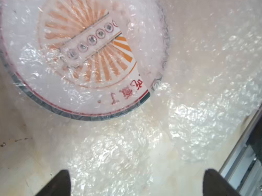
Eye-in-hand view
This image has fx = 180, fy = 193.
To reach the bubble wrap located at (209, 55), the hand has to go right.
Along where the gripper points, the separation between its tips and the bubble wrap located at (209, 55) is 0.194 m.
